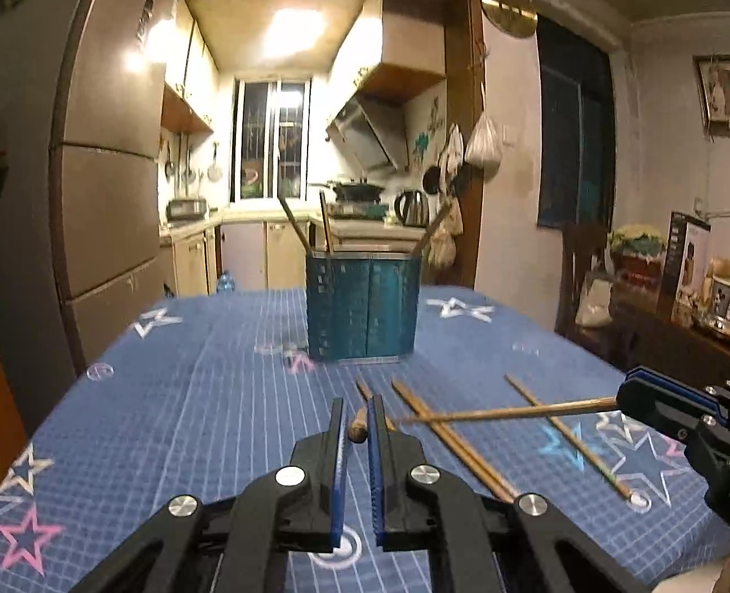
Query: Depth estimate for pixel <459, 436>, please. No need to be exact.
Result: Estimated at 12 in.
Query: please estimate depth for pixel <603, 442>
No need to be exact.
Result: Looks like 10 in.
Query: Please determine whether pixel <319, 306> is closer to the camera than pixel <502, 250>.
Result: yes
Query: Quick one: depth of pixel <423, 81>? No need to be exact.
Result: It's 66 in away.
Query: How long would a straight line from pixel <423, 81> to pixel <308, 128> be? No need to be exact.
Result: About 74 in apart.
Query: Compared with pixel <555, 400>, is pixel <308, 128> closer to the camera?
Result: no
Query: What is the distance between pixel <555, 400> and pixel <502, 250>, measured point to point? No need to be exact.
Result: They're about 51 in apart.
